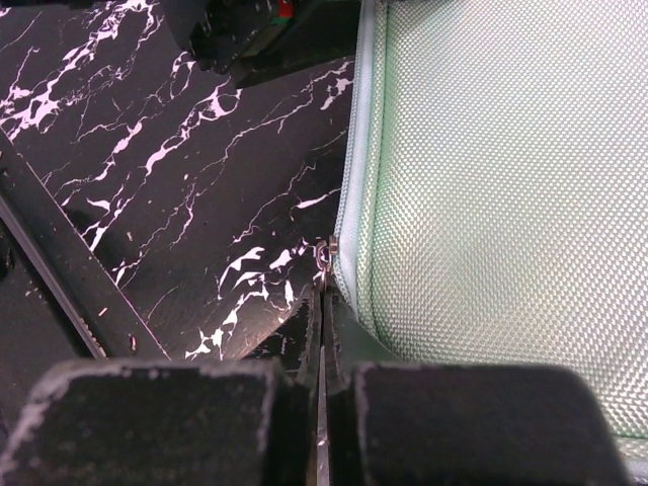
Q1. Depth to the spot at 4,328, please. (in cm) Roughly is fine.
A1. 26

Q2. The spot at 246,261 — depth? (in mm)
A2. 238

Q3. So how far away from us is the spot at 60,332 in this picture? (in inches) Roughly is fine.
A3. 10

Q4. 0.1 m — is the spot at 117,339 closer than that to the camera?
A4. no

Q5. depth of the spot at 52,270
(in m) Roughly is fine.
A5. 0.27

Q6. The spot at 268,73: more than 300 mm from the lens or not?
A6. no

